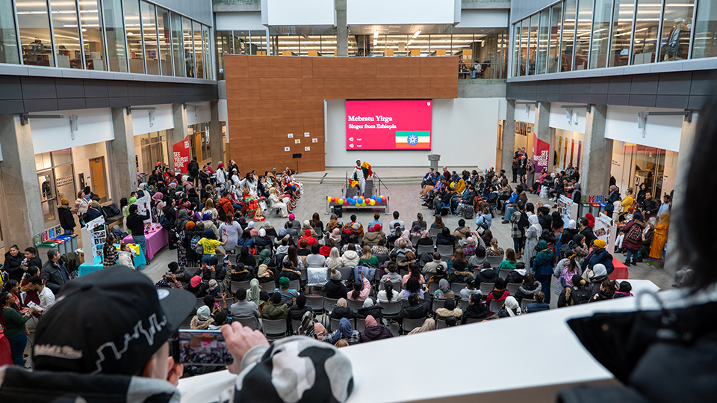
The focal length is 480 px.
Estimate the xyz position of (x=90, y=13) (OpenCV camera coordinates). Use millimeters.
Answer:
(-8194, -5737, 14594)

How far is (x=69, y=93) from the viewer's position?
1344 cm

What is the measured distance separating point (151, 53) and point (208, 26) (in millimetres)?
7410

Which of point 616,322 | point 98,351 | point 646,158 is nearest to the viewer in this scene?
point 616,322

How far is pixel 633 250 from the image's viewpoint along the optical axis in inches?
446

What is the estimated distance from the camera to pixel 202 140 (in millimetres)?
26781

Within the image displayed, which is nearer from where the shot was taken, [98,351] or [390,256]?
[98,351]

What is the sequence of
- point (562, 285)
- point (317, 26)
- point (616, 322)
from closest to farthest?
point (616, 322) → point (562, 285) → point (317, 26)

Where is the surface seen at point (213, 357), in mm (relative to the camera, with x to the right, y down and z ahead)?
(-503, 544, 1661)

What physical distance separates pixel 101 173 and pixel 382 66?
541 inches

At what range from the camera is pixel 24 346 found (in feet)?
22.5

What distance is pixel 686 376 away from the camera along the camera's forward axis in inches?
24.3

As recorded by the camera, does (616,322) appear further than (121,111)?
No

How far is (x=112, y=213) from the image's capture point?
45.7 ft

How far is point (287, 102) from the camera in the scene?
78.8 feet

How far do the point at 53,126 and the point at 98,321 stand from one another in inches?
580

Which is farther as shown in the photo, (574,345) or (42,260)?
(42,260)

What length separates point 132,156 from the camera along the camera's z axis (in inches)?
688

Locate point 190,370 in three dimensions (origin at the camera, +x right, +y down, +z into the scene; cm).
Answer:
(-184, 185, 521)

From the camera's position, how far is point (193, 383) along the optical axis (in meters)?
1.68

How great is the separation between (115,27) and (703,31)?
1681 cm

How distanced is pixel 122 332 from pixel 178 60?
22.7 meters

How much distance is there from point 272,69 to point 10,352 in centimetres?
1897
